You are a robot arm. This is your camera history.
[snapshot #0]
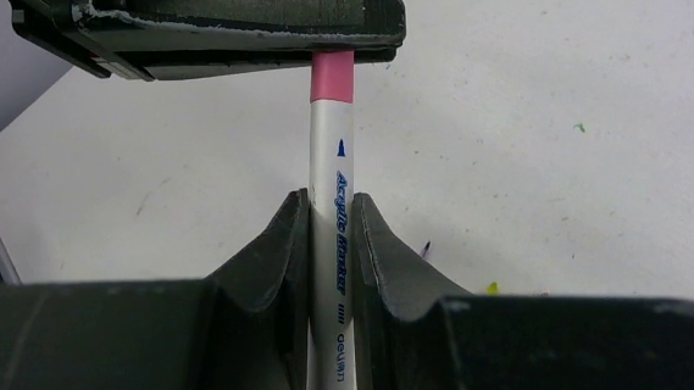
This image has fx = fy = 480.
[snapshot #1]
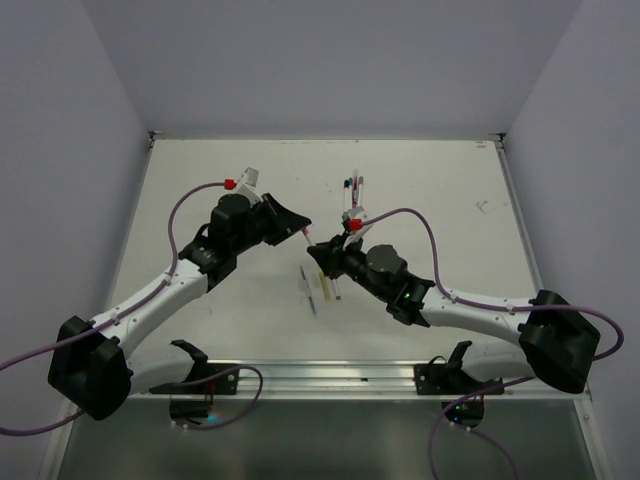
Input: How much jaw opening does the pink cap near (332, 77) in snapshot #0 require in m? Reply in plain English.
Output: Approximately 0.012 m.
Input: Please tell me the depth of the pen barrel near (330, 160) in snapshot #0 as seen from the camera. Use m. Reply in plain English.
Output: The camera is 0.134 m from the pen barrel near (330, 160) in snapshot #0.
